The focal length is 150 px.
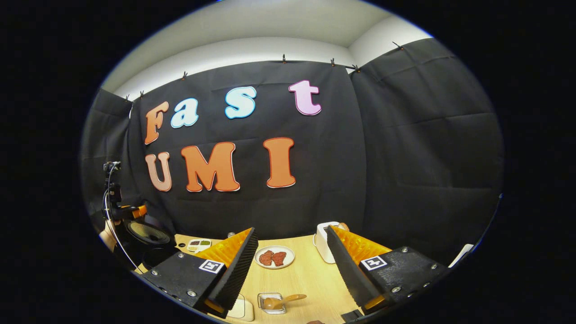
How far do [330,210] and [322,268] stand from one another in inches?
17.01

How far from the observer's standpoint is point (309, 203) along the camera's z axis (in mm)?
814

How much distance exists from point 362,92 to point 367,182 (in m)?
0.711

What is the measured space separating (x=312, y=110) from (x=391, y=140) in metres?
0.506

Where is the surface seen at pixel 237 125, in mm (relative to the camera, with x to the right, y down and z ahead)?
(-287, -250, 742)

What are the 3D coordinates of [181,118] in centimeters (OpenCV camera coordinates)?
(-70.7, -35.0, 69.5)

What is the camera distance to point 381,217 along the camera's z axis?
2.271 feet

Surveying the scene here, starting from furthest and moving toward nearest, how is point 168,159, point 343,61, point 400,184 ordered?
point 343,61 > point 168,159 > point 400,184

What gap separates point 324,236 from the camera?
0.522 m

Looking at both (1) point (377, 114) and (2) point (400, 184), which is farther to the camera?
(1) point (377, 114)

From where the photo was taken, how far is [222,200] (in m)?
0.763

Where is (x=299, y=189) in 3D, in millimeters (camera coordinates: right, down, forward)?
(59, 154, 803)

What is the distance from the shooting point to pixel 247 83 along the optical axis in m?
0.730

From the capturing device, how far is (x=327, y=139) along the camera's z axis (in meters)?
0.803

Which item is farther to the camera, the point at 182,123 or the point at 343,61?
the point at 343,61

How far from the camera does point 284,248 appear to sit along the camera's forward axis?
0.638m

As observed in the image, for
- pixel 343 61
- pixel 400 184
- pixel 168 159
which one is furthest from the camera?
pixel 343 61

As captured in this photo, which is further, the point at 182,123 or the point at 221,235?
the point at 221,235

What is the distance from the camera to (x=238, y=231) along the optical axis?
0.785 meters

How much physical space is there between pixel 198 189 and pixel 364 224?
3.670 ft

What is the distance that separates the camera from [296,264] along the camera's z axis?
51.0cm

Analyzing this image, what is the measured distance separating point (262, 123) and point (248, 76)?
400 millimetres

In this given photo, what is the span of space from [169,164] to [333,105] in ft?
3.760
